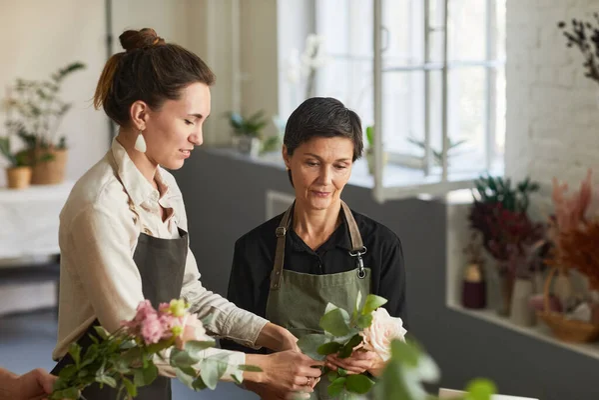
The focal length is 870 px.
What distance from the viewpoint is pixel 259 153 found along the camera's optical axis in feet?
19.5

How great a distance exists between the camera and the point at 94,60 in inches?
258

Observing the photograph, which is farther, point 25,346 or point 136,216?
point 25,346

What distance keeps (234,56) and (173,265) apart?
4.99 metres

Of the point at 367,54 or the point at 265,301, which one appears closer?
the point at 265,301

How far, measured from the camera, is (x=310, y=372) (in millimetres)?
1690

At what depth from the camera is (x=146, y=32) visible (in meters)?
1.74

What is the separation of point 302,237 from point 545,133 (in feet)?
7.03

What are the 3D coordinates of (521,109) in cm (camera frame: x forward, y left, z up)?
(397, -101, 41)

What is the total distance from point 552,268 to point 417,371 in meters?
2.93

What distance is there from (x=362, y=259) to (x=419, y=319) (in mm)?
2363

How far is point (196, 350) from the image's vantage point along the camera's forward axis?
1330 mm

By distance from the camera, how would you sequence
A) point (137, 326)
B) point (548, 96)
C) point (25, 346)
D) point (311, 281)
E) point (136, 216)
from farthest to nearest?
point (25, 346)
point (548, 96)
point (311, 281)
point (136, 216)
point (137, 326)

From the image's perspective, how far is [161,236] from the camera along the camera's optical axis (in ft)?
5.75

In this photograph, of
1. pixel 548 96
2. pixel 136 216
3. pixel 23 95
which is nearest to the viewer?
pixel 136 216

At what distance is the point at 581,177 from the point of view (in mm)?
3666

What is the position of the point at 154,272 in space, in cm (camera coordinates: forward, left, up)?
(171, 28, -14)

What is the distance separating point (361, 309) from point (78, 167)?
213 inches

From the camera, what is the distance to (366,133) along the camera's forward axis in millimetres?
4727

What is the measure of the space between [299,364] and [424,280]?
258 cm

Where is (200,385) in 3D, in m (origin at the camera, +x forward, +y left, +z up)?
(1.37, 0.16, -0.29)

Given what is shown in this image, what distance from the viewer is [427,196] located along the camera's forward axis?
163 inches

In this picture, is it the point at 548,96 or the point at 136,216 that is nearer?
the point at 136,216
